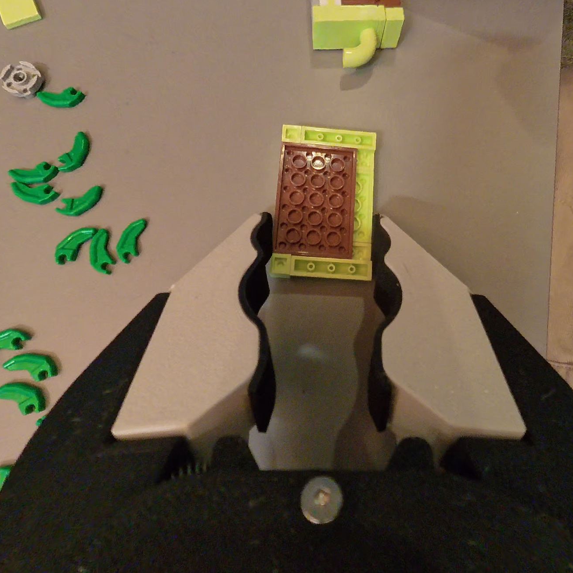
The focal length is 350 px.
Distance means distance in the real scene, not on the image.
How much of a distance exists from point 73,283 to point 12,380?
4.1cm

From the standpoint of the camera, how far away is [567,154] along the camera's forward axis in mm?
187

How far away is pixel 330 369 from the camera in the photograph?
143mm

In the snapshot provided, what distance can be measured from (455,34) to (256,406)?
0.635 ft

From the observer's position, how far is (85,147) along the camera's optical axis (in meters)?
0.162

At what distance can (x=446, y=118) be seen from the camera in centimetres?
15.2

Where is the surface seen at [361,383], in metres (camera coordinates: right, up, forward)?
(0.031, -0.037, 0.141)

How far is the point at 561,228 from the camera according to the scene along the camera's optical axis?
18.0 centimetres

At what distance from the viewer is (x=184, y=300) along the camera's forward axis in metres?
0.096

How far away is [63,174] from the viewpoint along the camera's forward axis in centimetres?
16.4

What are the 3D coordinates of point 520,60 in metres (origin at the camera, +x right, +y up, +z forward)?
(0.116, 0.111, 0.152)

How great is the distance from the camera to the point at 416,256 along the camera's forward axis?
0.105 meters

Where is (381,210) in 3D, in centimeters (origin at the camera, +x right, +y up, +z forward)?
(4.3, 3.4, 14.9)

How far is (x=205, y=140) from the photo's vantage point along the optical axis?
0.527ft

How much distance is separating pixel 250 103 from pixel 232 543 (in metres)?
0.163
